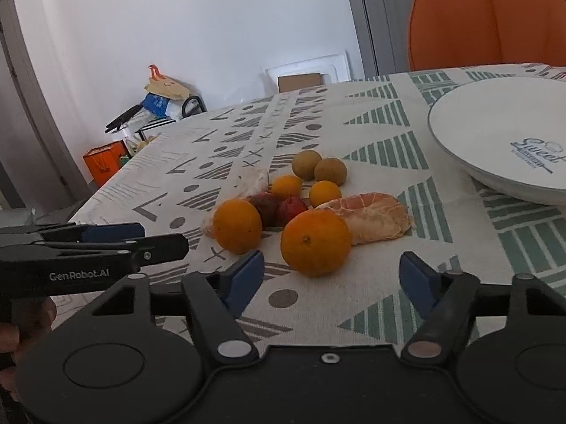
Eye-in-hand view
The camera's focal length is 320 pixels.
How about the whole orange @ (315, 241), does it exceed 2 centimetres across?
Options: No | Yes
Yes

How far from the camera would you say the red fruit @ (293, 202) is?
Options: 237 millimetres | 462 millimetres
237 millimetres

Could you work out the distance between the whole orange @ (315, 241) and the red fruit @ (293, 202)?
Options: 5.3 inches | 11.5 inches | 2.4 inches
2.4 inches

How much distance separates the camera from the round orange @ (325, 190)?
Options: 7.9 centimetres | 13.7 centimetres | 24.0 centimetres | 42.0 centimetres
24.0 centimetres

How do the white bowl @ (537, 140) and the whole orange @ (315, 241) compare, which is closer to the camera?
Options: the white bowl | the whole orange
the whole orange

